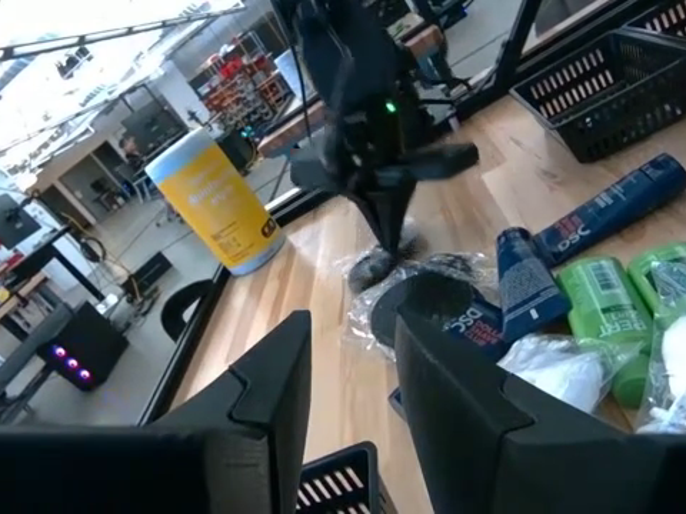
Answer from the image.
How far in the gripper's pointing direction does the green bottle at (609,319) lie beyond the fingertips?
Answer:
12.4 centimeters.
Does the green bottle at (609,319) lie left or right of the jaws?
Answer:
Right.
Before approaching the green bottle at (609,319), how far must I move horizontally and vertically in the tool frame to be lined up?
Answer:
14.5 centimeters to the right, 5.7 centimeters down.
